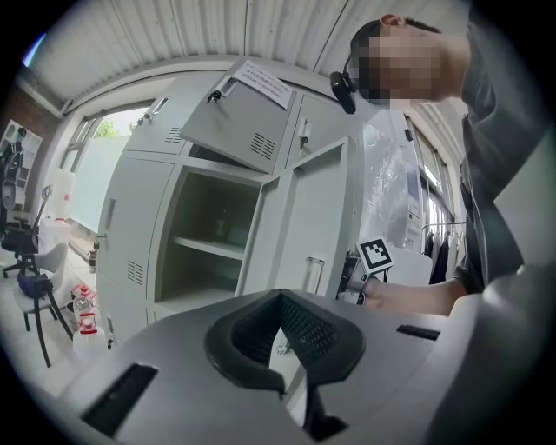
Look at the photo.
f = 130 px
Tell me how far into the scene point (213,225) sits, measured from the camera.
63 centimeters
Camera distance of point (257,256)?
30 centimeters
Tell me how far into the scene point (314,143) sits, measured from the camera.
40 centimeters
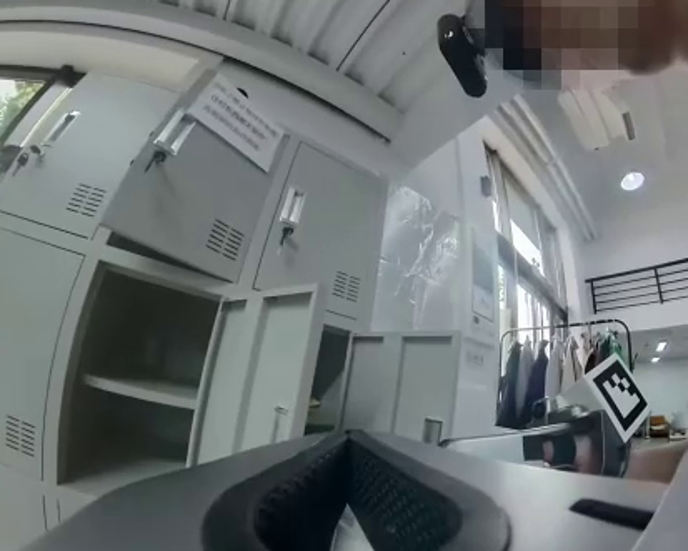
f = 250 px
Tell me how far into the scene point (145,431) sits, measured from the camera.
54 centimeters
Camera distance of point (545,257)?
395 centimeters
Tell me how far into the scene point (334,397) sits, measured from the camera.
63 centimeters
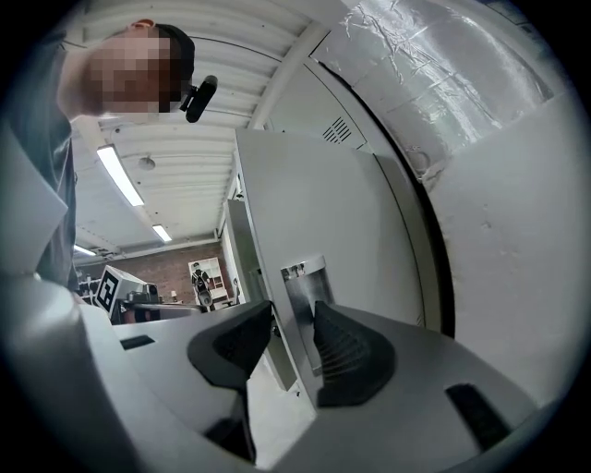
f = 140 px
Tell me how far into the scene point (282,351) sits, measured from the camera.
22 centimeters
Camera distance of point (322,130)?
31 centimeters
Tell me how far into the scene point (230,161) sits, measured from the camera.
203 centimeters
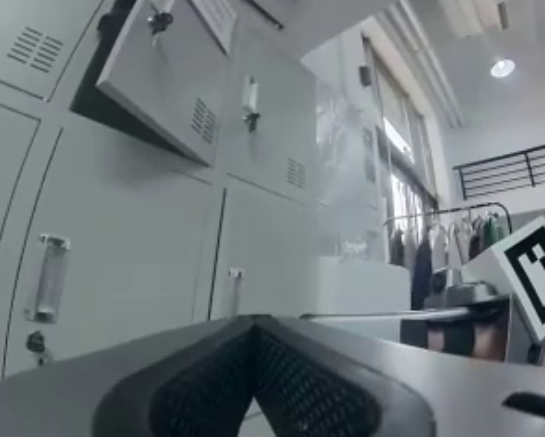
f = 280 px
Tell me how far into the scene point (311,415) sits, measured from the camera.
8 centimeters
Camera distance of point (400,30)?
395 centimeters
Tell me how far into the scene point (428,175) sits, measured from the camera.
507 centimeters
